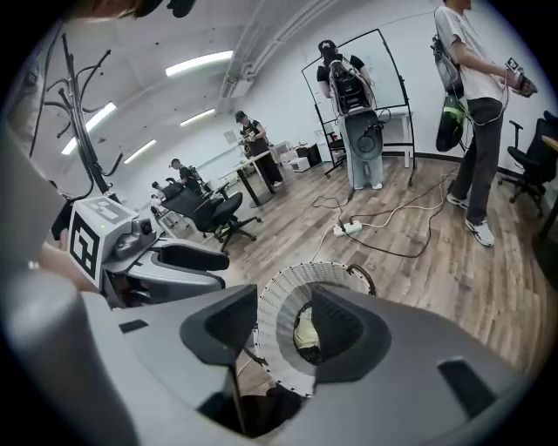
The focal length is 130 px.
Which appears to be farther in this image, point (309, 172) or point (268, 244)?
point (309, 172)

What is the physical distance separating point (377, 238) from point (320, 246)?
1.459ft

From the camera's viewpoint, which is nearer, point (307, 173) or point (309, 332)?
point (309, 332)

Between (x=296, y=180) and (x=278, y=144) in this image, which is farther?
(x=278, y=144)

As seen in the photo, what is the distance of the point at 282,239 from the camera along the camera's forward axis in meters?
1.313

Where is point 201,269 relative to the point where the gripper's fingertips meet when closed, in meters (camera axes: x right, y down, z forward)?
(-0.111, 0.015, 0.064)

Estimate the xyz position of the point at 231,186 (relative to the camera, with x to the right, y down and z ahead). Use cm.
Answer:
(-232.2, -161.9, 565.3)

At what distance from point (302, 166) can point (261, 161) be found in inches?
36.94

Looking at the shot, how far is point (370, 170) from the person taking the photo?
4.137 feet

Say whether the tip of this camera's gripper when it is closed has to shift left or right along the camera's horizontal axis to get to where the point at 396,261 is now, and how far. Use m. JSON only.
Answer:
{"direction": "right", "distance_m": 0.710}

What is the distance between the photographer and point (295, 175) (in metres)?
2.899

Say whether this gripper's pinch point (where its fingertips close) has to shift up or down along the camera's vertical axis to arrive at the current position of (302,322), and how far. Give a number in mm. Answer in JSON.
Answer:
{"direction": "down", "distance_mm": 396}

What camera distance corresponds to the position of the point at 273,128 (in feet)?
12.098

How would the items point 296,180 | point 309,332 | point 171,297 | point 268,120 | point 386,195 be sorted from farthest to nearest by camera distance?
1. point 268,120
2. point 296,180
3. point 386,195
4. point 309,332
5. point 171,297

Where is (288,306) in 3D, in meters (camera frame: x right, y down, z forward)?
(0.023, 0.379, 0.545)

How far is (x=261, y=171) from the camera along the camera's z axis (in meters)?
2.316

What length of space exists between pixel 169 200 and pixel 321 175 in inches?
92.15

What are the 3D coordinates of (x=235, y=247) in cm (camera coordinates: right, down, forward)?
(-57.4, 30.6, 154.9)

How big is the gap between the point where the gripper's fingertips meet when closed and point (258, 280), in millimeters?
1026

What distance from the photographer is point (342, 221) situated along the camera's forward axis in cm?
114.6

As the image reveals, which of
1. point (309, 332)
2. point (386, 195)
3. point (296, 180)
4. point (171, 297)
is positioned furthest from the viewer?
point (296, 180)

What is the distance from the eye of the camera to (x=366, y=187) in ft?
4.583

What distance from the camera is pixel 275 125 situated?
355.5cm

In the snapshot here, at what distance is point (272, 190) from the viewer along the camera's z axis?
248.0 cm

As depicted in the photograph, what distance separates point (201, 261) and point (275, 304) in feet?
1.420

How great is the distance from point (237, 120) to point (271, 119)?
2.056 m

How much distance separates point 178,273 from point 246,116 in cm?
279.2
